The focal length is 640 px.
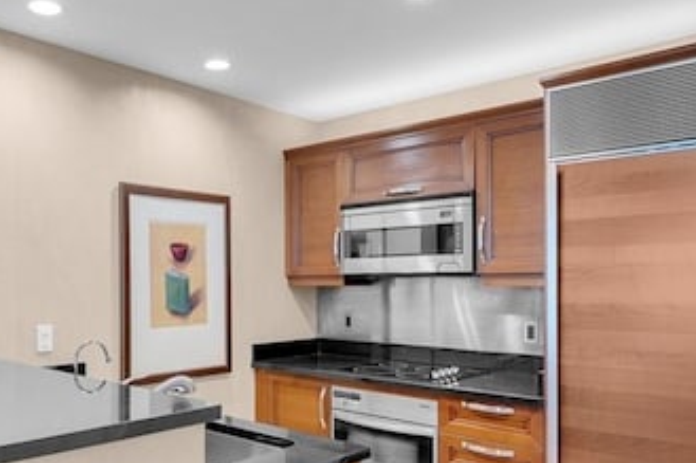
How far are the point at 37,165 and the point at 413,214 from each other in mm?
1961

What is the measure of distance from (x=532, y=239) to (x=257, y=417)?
1.87 m

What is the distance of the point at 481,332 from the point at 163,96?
2.18 meters

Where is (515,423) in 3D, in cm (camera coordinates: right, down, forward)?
(71, 85, 292)

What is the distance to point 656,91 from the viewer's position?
2618 mm

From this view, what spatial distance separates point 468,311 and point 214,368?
1473 mm

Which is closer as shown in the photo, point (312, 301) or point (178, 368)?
point (178, 368)

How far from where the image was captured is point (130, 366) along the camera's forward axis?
3.02m

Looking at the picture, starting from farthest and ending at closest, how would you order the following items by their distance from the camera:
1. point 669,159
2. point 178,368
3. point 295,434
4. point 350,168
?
point 350,168, point 178,368, point 669,159, point 295,434

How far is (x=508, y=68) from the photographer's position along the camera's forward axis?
3611 mm

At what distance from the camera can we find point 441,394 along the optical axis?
3.10 m

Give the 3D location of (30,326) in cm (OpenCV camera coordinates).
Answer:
(-142, 42, 262)

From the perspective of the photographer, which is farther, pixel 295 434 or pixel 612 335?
pixel 612 335

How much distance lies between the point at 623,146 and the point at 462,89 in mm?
1374

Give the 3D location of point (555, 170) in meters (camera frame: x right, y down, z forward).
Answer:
(0.81, -0.24, 2.82)

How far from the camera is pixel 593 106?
275cm

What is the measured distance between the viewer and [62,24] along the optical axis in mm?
2644

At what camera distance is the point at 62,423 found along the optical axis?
1.02 m

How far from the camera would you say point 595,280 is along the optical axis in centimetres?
268

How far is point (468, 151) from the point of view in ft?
11.3

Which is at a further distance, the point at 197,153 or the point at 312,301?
the point at 312,301

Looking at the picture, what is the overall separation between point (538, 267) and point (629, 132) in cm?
80

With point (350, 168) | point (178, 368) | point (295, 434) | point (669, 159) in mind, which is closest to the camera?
point (295, 434)
